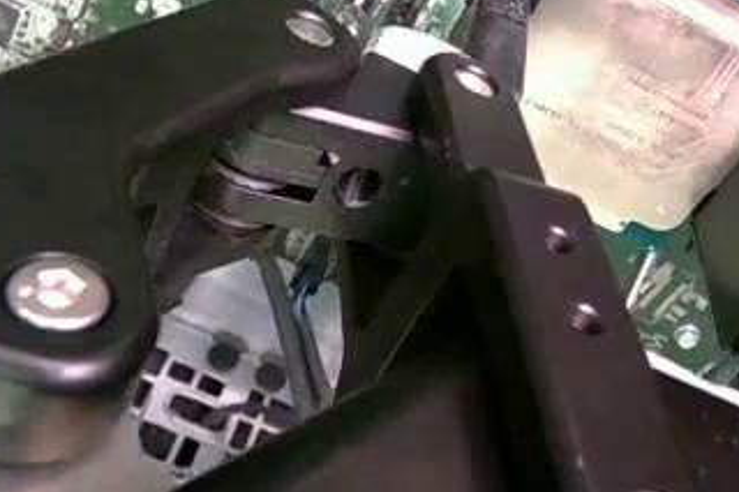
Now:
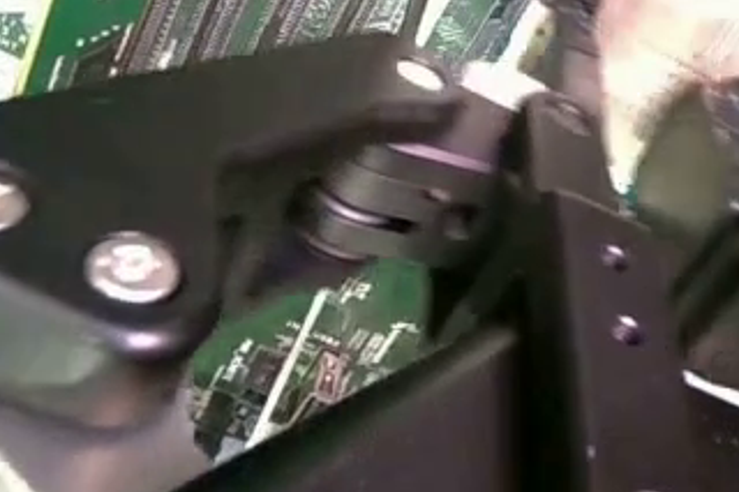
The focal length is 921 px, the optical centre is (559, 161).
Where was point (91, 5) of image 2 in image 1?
out of view
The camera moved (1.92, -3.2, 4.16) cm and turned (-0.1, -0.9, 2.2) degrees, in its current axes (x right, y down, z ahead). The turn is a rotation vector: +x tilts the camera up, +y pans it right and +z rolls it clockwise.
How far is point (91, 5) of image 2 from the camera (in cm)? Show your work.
In image 1: out of view, so can't triangulate
Estimated depth ≈ 13.7 cm
